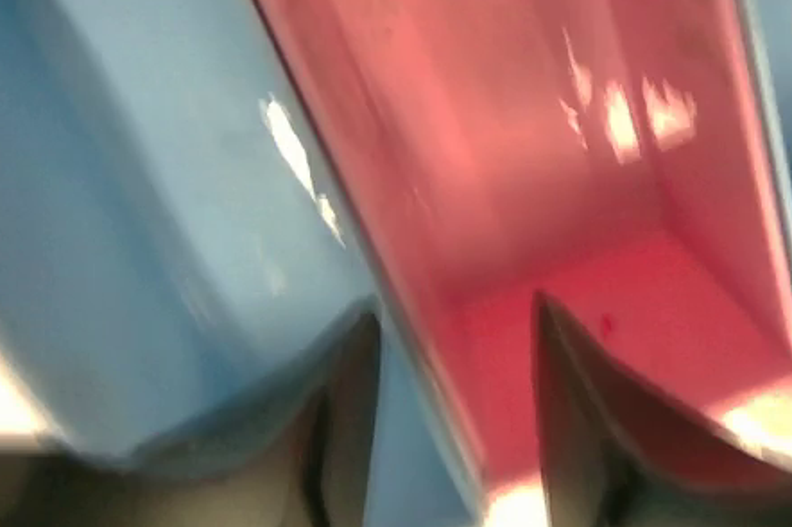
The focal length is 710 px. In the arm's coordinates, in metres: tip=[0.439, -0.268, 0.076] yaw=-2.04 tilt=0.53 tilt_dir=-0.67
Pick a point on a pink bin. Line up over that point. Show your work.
Pink bin: at (554, 135)
Going straight down, the gripper lands at: (430, 216)
Gap right in the picture ≈ 0.035 m
Gap up in the picture ≈ 0.021 m
Picture right, in the arm's axes = (cos(yaw), sin(yaw)) = (cos(-2.04), sin(-2.04)) = (-0.452, -0.892)
Picture up, in the arm's axes = (-sin(yaw), cos(yaw)) = (0.892, -0.452)
Move = gap right × picture right + gap up × picture up = 0.035 × (-0.452, -0.892) + 0.021 × (0.892, -0.452) = (0.003, -0.041) m
Goal = tip + move = (0.439, -0.268) + (0.003, -0.041) = (0.442, -0.309) m
Length of the move = √(0.003² + (-0.041)²) = 0.041 m
Already lined up (within 0.02 m)? 0.041 ≥ 0.02, so no
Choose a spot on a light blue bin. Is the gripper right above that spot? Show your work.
Light blue bin: at (72, 189)
Going straight down, the gripper lands at: (430, 216)
Gap right in the picture ≈ -0.086 m
Gap up in the picture ≈ 0.016 m
Picture right, in the arm's axes = (cos(yaw), sin(yaw)) = (cos(-2.04), sin(-2.04)) = (-0.452, -0.892)
Picture up, in the arm's axes = (-sin(yaw), cos(yaw)) = (0.892, -0.452)
Move = gap right × picture right + gap up × picture up = -0.086 × (-0.452, -0.892) + 0.016 × (0.892, -0.452) = (0.053, 0.069) m
Goal = tip + move = (0.439, -0.268) + (0.053, 0.069) = (0.492, -0.199) m
Length of the move = √(0.053² + 0.069²) = 0.087 m
Lined up (within 0.02 m)? 0.087 ≥ 0.02, so no
